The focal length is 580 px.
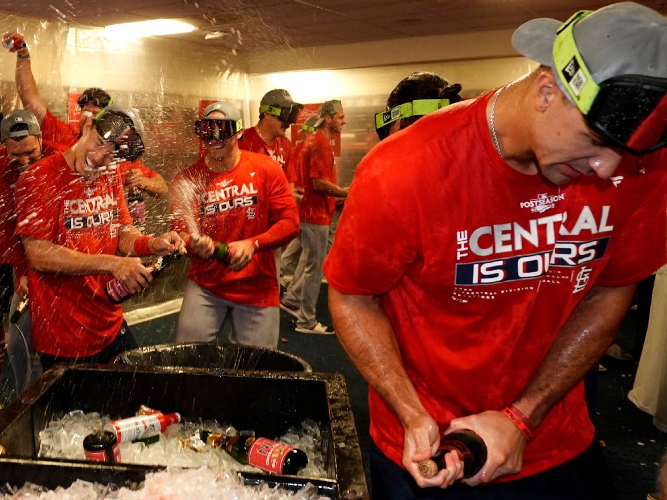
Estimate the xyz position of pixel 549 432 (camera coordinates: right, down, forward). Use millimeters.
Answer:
(591, 500, 1584)

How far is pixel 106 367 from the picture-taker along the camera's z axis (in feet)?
6.38

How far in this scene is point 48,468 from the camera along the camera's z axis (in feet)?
4.60

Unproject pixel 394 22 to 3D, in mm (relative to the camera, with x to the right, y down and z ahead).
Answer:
(736, -2750, 6953)

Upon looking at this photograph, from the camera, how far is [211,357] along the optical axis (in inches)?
94.0

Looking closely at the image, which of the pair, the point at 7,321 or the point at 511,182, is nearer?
the point at 511,182

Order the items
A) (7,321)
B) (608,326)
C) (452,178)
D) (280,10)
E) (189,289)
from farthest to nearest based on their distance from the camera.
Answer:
(280,10) → (7,321) → (189,289) → (608,326) → (452,178)

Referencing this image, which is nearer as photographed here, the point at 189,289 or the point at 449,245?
the point at 449,245

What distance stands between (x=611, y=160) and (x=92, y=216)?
228 cm

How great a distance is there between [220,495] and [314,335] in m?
4.42

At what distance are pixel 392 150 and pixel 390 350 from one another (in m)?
0.52

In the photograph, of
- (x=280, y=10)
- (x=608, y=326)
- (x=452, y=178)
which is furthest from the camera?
(x=280, y=10)

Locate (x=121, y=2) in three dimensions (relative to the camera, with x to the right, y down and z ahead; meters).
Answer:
(-1.86, -2.17, 5.00)

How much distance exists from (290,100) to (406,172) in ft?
11.4

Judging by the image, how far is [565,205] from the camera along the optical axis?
4.63ft

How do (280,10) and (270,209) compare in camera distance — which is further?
(280,10)

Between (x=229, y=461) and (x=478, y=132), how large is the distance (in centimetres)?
123

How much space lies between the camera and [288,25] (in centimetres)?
701

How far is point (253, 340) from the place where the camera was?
3419 millimetres

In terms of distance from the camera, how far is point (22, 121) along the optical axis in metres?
3.66

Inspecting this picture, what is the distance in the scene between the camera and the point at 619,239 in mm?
1531

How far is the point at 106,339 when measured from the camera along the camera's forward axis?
2.76 meters

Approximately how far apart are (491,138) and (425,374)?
2.14 ft
